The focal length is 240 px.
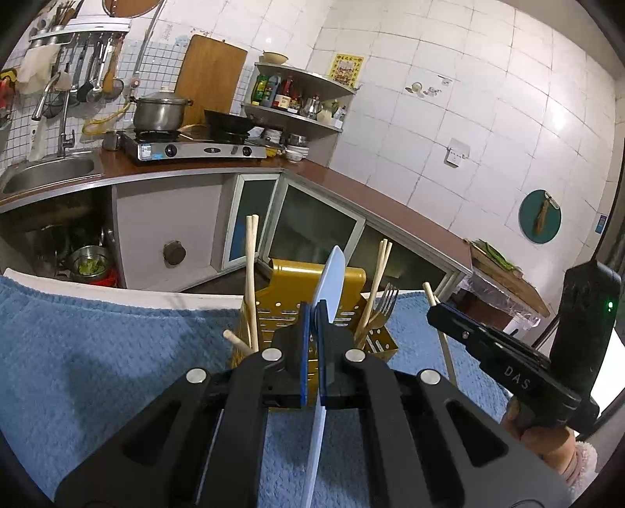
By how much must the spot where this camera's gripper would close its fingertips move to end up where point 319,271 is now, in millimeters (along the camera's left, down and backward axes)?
(-8, -13, -103)

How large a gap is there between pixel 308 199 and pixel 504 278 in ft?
3.716

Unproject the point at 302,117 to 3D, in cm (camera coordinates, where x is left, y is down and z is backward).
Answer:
(6.4, -85.1, -139.7)

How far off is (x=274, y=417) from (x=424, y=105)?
171.5cm

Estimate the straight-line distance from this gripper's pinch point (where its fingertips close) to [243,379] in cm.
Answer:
6.9

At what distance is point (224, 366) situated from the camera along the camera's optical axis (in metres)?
0.267

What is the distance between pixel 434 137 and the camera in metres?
1.284

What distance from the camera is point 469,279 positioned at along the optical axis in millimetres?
964

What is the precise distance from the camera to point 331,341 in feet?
0.298

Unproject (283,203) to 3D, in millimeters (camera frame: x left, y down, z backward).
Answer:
(162, -262, -1367)

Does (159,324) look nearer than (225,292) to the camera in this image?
Yes

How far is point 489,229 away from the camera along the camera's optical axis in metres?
1.228

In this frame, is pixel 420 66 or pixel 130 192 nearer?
pixel 130 192

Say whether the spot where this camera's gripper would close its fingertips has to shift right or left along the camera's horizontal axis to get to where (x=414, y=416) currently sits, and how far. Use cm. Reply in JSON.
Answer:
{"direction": "right", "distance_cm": 3.3}

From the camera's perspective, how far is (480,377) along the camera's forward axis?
1.220ft

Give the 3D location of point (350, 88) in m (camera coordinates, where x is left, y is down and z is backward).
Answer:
(-0.272, -1.134, -1.418)

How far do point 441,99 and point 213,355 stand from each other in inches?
67.73

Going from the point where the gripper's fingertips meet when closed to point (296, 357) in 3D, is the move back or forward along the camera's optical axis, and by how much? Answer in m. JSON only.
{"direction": "back", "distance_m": 0.049}

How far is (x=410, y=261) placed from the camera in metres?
1.064

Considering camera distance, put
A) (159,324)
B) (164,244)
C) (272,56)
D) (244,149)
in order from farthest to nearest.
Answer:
(272,56) → (244,149) → (164,244) → (159,324)

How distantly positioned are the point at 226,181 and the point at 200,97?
629 millimetres

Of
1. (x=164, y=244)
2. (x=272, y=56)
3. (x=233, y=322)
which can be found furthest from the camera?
(x=272, y=56)

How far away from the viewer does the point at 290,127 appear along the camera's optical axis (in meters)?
1.714

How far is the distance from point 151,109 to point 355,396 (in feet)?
3.596

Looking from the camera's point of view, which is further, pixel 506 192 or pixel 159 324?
pixel 506 192

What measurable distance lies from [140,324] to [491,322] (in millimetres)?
1433

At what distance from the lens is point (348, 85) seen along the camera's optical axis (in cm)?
148.8
